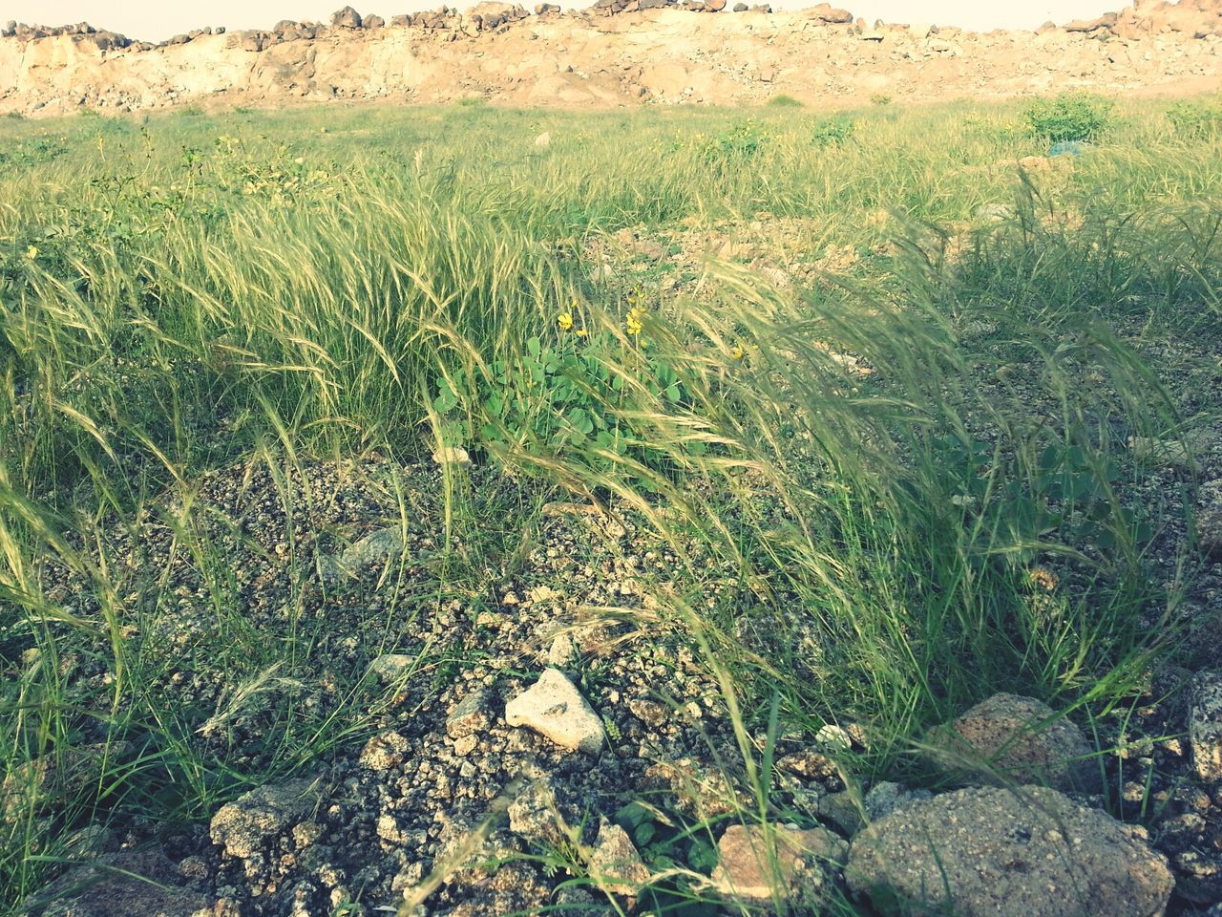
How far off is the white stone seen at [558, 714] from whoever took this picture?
approximately 85 cm
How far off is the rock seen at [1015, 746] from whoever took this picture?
approximately 77 cm
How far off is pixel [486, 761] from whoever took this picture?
approximately 84 cm
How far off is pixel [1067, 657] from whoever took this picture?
approximately 84 cm
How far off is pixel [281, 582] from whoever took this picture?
approximately 103 cm
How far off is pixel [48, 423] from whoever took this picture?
approximately 116 cm
